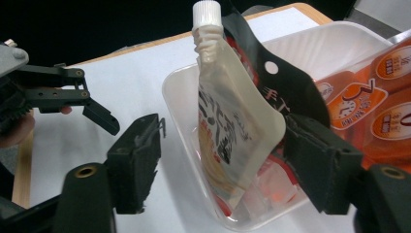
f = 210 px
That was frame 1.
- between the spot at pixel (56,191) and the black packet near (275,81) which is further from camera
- The spot at pixel (56,191)
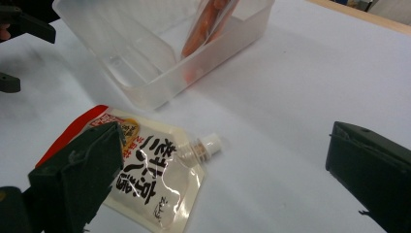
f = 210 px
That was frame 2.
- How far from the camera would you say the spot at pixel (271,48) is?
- 28.7cm
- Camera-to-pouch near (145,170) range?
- 18.3cm
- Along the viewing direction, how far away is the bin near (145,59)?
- 29.7cm
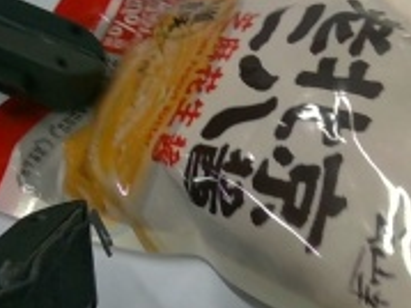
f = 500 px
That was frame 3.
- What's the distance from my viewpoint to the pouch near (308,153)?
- 10.1cm
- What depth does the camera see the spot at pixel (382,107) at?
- 9.9cm
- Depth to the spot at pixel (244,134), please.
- 10.9cm
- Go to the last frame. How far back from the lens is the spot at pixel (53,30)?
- 14.5cm
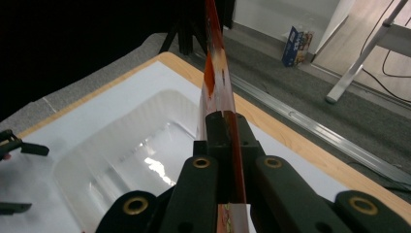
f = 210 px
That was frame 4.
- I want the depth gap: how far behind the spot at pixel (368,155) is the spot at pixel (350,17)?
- 96.2cm
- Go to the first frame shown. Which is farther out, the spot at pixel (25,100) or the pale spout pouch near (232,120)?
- The spot at pixel (25,100)
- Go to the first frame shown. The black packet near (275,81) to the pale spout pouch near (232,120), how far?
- 3.5cm
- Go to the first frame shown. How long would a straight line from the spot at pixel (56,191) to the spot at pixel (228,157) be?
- 21.0cm
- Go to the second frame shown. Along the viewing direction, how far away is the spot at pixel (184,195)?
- 17.8cm
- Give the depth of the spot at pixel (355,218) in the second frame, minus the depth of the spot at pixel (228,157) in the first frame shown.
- 3.3cm
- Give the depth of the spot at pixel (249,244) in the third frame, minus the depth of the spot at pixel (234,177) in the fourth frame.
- 2.6cm
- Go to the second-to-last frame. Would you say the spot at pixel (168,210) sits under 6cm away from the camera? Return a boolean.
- False
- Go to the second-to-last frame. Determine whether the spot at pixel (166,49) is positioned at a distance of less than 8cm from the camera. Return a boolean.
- False
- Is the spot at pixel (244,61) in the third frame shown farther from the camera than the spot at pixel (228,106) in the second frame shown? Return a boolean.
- False
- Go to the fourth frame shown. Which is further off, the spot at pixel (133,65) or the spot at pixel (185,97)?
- The spot at pixel (133,65)
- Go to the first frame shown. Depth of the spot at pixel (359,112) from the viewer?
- 18.0cm
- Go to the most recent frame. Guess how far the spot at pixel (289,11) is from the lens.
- 151.6cm
